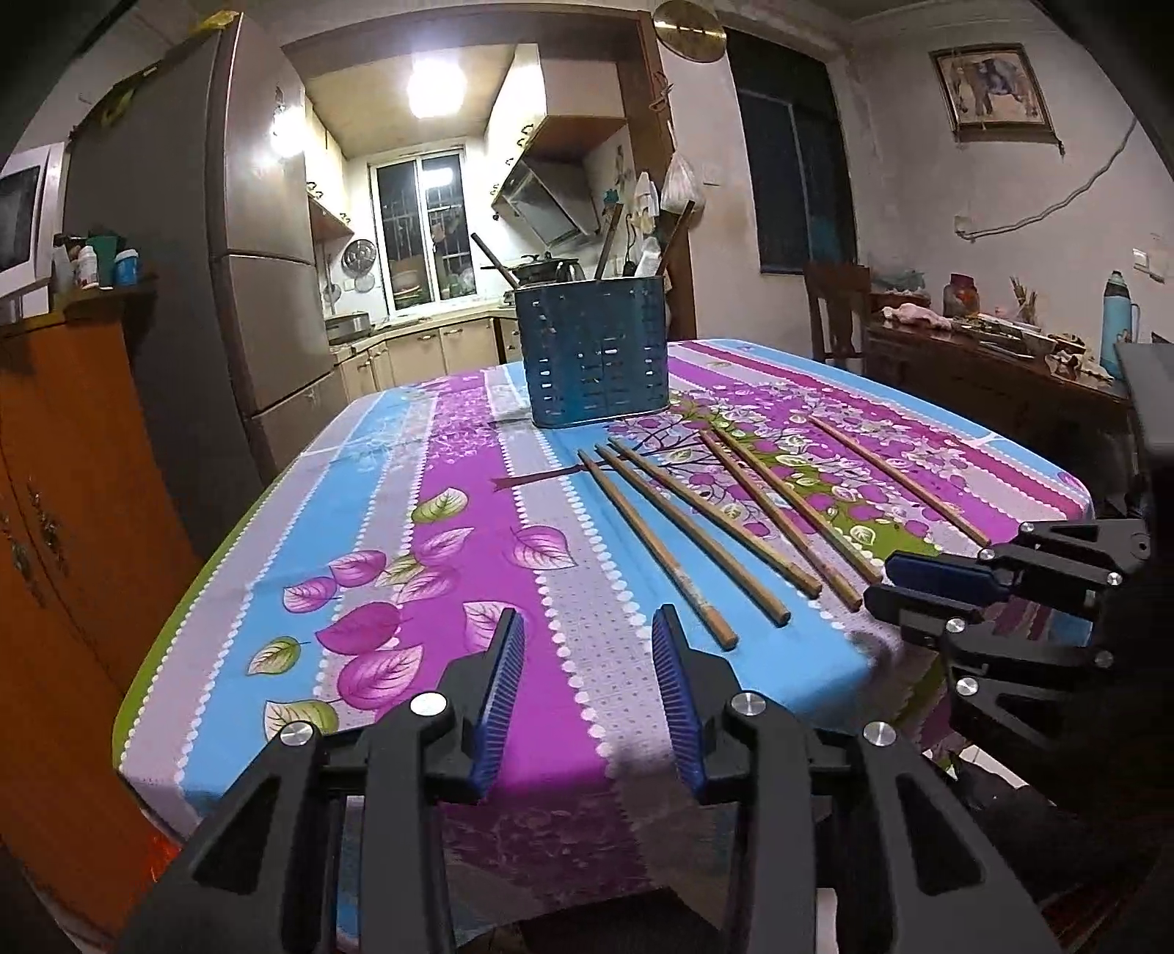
Q1. When you look at this photo, can you tell me which of the two, the fridge or the wooden chopstick at column 706, row 610, is positioned farther away from the camera that took it?
A: the wooden chopstick
B: the fridge
A1. B

Q2. Tell me the distance between the blue perforated utensil holder at column 593, row 339 and the fridge at column 238, row 382.
A: 774 millimeters
B: 1233 millimeters
C: 485 millimeters
A2. A

Q3. Teleop here, how wide is the blue perforated utensil holder so I can set the jaws?
A: 83 millimeters
B: 145 millimeters
C: 252 millimeters
A3. B

